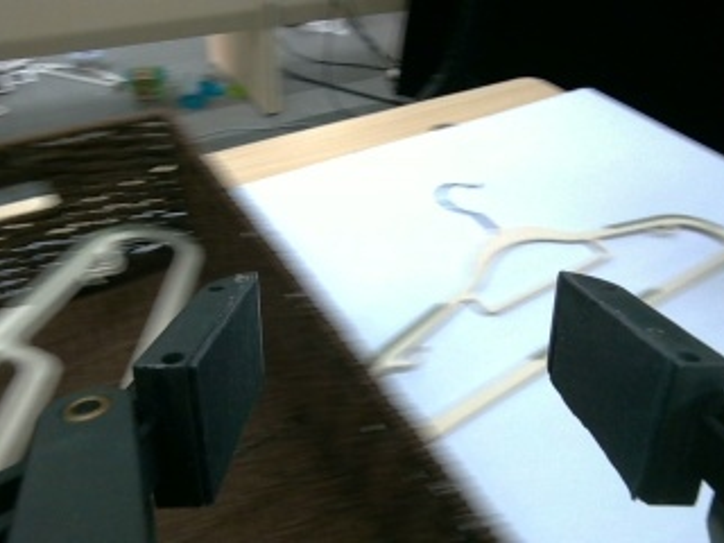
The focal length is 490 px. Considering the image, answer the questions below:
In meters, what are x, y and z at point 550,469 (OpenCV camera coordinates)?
(0.116, 0.121, 0.298)

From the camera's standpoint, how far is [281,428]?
294 millimetres

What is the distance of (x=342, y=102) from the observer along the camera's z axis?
2.016 metres

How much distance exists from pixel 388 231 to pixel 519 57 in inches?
46.55

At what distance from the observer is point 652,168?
0.560m

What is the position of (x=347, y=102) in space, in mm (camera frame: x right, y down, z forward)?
(-60, -693, 2019)

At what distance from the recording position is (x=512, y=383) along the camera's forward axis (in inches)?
13.34

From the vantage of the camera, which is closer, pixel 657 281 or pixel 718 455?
pixel 718 455

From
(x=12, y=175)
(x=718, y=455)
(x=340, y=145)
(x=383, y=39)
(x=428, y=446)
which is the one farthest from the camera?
(x=383, y=39)

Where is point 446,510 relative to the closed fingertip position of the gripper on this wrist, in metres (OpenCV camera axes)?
(0.021, 0.082, 0.069)

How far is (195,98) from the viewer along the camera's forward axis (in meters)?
1.970

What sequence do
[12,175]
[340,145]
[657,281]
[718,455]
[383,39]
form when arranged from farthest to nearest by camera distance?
[383,39]
[340,145]
[657,281]
[12,175]
[718,455]

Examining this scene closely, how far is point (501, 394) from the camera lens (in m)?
0.332

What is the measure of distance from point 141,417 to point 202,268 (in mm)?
321

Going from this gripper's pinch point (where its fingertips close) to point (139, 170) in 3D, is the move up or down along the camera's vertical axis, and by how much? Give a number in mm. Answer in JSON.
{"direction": "up", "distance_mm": 78}

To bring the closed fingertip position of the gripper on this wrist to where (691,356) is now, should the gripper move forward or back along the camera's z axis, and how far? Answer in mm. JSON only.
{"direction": "back", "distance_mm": 44}

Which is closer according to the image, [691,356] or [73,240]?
[691,356]

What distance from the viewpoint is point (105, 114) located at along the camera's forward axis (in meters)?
1.820

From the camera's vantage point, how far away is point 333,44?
241.8 cm

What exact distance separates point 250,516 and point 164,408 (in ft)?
0.728

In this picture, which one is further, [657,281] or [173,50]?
[173,50]

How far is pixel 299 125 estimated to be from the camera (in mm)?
1865

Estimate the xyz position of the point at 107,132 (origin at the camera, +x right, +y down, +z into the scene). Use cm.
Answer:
(-16.3, -8.9, 31.6)

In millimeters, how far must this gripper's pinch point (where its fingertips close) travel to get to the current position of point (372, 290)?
278

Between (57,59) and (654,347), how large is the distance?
8.612 ft

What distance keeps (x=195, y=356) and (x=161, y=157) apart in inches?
12.24

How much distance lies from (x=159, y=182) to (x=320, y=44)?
2.308m
